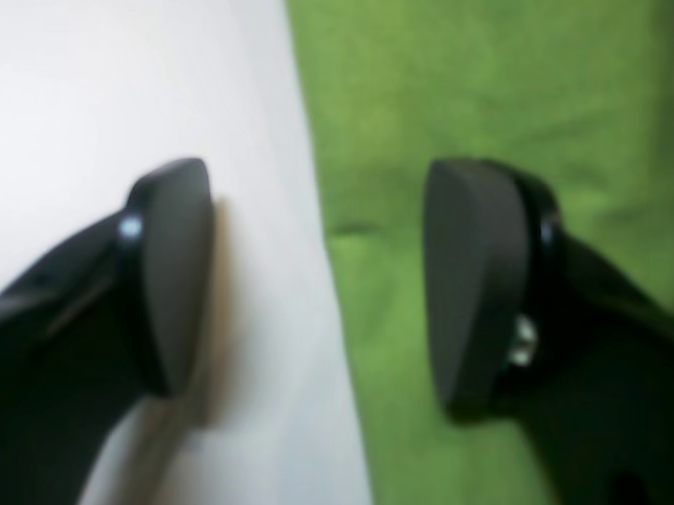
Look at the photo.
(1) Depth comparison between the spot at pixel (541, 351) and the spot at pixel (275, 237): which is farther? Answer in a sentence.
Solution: The spot at pixel (275, 237) is deeper.
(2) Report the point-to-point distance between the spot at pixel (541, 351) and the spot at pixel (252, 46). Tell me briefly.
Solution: About 8.2 centimeters apart.
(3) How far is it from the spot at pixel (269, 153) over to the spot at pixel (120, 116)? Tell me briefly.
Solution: Roughly 3.0 centimeters.
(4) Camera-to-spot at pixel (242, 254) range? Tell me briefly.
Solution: Around 11.1 centimeters.
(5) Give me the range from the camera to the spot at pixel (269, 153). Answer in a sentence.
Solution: It's roughly 11.5 centimeters from the lens.
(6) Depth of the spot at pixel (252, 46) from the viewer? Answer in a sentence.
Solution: The camera is 11.7 centimeters from the spot at pixel (252, 46).
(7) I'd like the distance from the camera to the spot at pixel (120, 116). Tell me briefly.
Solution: Estimated at 11.0 centimeters.
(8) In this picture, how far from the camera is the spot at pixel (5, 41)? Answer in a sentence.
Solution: The spot at pixel (5, 41) sits about 10.8 centimeters away.
